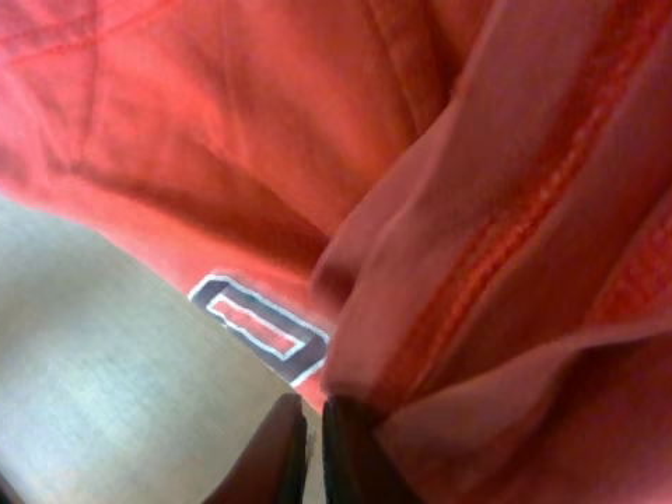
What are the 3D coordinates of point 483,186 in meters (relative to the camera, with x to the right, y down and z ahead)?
(0.026, -0.012, 0.082)

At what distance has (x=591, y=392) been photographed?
83 mm

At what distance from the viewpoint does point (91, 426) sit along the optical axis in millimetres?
210

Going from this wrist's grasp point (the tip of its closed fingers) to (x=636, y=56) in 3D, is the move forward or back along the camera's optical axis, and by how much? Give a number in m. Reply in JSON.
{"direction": "back", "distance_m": 0.023}

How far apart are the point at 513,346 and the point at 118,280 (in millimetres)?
148

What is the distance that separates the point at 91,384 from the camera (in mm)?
201

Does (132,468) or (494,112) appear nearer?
(494,112)

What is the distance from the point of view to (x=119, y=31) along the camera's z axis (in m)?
0.116

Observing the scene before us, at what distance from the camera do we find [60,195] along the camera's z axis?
13.7 cm

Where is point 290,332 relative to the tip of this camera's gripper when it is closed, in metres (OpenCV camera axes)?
(-0.007, -0.014, 0.023)

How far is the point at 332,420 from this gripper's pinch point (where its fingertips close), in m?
0.017

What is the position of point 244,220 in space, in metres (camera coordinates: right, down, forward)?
(-0.023, -0.008, 0.113)

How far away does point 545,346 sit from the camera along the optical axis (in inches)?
3.22

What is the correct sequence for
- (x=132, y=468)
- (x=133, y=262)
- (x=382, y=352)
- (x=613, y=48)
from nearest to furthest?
(x=613, y=48), (x=382, y=352), (x=133, y=262), (x=132, y=468)

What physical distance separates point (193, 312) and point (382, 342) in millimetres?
89

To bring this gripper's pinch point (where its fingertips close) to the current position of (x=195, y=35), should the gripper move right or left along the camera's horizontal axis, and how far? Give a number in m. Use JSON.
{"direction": "left", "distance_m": 0.028}

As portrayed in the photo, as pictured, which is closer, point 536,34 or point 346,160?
point 536,34

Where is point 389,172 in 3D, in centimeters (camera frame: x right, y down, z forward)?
(1.1, -1.6, 9.1)

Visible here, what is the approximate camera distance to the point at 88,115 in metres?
0.128

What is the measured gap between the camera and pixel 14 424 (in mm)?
251

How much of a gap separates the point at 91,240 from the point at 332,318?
12.2 cm

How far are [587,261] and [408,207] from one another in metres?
0.032

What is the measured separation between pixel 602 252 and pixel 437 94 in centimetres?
4.1

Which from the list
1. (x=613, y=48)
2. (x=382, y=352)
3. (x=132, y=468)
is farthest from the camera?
(x=132, y=468)

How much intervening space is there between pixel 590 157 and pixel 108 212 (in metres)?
0.121

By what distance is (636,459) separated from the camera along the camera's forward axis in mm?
80

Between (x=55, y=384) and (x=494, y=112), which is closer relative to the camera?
(x=494, y=112)
